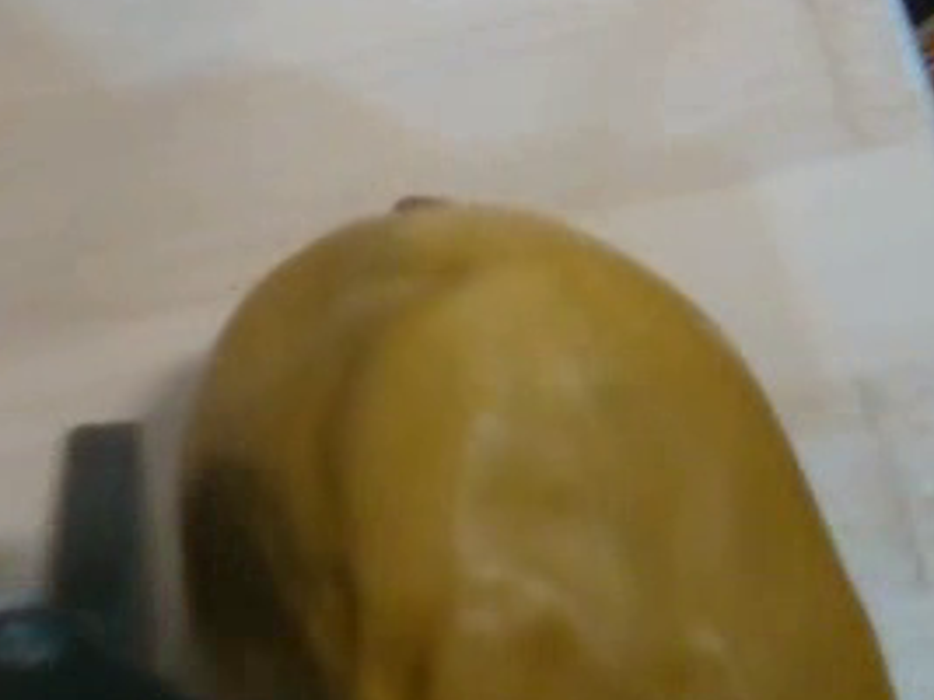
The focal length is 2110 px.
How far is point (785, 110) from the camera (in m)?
0.248
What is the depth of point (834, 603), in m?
0.171
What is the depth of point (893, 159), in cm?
24.9
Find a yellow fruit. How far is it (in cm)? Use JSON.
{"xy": [505, 537], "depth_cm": 16.2}
